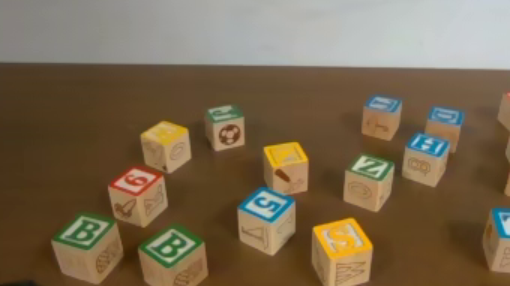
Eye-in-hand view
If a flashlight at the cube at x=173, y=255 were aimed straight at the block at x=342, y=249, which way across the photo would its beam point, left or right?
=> Right
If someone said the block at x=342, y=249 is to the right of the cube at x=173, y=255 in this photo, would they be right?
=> Yes
